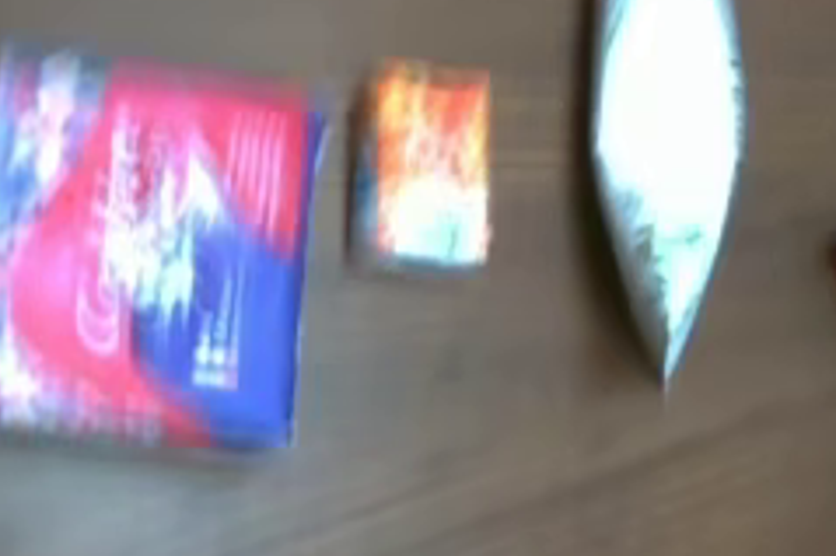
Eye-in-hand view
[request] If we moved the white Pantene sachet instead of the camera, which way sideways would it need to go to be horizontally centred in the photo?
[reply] Left
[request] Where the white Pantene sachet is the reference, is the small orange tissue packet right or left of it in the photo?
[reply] Left
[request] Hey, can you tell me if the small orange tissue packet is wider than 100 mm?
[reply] No
